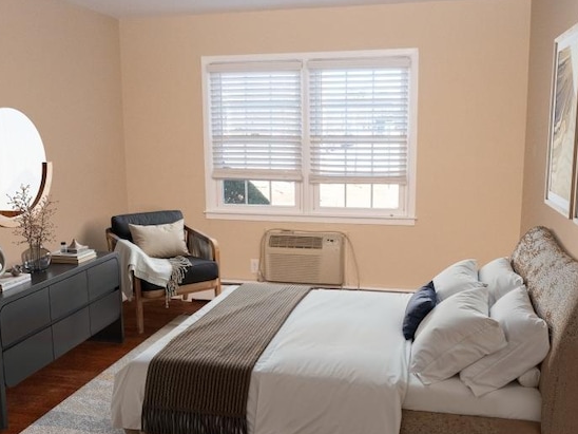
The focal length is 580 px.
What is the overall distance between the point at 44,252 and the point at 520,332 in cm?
287

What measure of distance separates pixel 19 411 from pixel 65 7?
3039 mm

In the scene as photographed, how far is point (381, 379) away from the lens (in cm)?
247

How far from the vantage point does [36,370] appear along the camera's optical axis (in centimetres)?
332

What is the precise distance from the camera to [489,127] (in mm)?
4777

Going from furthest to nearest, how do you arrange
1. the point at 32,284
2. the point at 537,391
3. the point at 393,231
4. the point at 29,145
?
the point at 393,231
the point at 29,145
the point at 32,284
the point at 537,391

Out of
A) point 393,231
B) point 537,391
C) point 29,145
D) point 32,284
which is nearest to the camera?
point 537,391

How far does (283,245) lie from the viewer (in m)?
5.26

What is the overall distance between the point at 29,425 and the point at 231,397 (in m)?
1.27

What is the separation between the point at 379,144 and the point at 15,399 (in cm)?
336

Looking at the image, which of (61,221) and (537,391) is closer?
(537,391)

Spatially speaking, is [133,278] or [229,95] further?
[229,95]

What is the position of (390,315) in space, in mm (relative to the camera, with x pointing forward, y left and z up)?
(3250, -571, -550)

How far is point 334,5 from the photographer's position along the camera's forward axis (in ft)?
15.9

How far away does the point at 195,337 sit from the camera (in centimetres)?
300

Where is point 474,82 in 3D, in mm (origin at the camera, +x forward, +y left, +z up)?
(4756, -1514, 1095)

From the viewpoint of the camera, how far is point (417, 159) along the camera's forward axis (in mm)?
4946

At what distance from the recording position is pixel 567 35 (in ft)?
10.2

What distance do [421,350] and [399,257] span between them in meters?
2.61

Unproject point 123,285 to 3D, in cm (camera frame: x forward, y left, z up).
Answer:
(454, 128, -53)

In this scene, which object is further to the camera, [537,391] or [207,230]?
[207,230]

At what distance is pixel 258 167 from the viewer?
5357 mm

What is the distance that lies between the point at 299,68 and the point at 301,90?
0.62 ft
